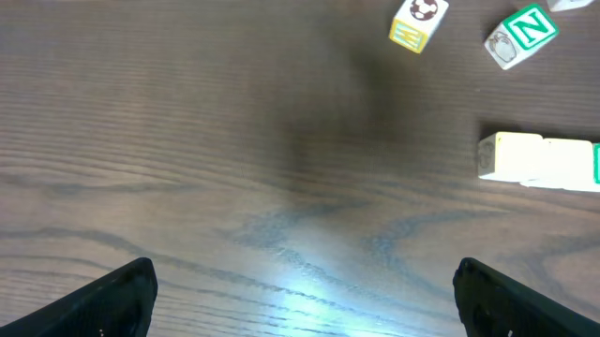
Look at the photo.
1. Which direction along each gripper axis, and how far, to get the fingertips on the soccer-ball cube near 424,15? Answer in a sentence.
Move the gripper 0.093 m to the right, 0.076 m up and 0.186 m forward.
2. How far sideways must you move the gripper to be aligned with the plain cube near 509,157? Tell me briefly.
For the plain cube near 509,157: 0.142 m to the right.
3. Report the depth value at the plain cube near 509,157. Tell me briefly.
Roughly 0.207 m.
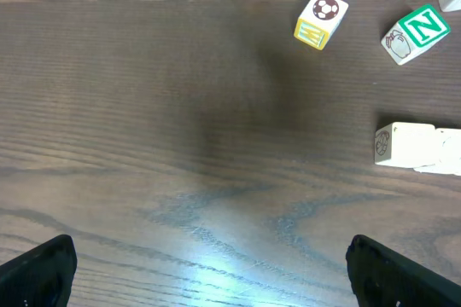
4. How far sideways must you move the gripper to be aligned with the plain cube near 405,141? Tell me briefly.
For the plain cube near 405,141: 0.148 m to the right.
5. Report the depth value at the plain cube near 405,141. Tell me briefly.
Roughly 0.205 m.
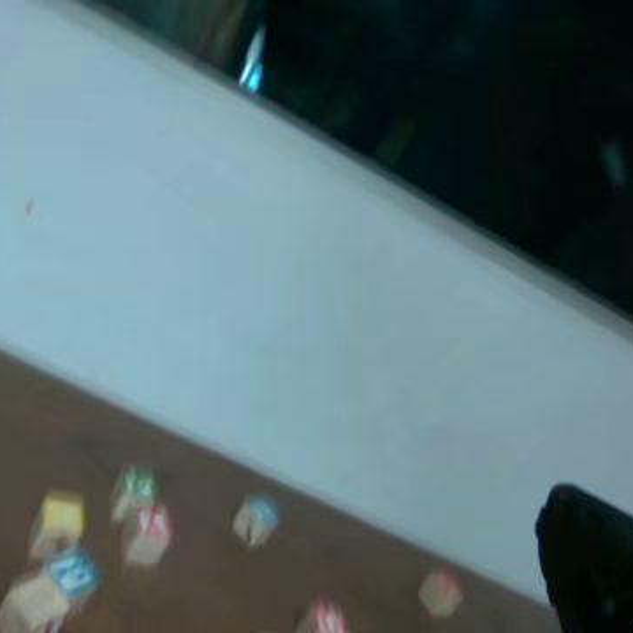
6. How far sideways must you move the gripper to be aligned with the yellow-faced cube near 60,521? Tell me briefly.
For the yellow-faced cube near 60,521: 0.145 m to the left.
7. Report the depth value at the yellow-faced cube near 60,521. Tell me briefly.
Roughly 0.429 m.
